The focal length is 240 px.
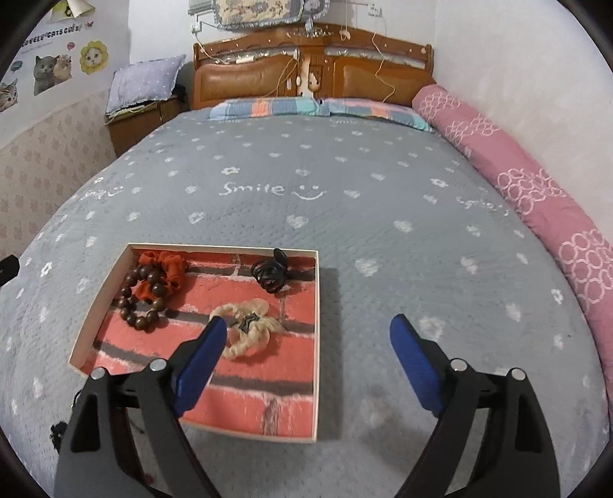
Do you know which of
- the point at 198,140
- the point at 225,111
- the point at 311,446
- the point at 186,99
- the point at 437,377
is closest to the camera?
the point at 437,377

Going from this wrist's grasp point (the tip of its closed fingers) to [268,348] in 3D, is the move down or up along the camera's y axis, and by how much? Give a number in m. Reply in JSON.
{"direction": "down", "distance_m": 0.075}

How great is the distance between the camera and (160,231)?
0.40m

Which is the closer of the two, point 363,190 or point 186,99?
point 363,190

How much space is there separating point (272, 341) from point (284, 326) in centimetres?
2.4

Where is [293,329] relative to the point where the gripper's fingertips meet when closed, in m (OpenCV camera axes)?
(-0.018, 0.057, 0.144)

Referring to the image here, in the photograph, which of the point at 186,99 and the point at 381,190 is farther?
the point at 186,99

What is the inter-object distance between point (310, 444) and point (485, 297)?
33.6 cm

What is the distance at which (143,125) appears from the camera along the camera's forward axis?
1.21 meters

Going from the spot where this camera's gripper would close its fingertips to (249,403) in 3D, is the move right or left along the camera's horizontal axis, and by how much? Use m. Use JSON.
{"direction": "left", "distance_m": 0.061}

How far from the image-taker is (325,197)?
0.50 metres

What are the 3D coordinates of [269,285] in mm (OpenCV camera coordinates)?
(-47, 43, 296)

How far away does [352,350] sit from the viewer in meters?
0.26

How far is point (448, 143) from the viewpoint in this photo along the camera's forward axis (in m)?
0.95

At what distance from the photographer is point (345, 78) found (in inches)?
49.74

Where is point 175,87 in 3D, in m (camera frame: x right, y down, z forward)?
(-0.970, -1.208, 1.226)

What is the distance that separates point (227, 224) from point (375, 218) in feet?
0.92

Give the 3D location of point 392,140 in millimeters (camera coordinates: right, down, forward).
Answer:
(351, -456, 853)

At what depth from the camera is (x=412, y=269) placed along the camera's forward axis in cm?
35.0

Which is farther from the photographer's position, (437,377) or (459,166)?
(459,166)

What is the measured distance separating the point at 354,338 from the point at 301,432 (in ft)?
0.43

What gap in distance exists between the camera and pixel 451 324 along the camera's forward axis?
0.27m

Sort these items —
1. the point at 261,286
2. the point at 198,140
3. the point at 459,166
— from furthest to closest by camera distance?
the point at 198,140
the point at 459,166
the point at 261,286

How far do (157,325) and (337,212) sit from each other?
0.37 metres

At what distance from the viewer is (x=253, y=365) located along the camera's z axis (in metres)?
0.24

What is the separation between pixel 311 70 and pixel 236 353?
168.0 centimetres

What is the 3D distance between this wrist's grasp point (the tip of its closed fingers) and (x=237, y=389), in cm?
16.1
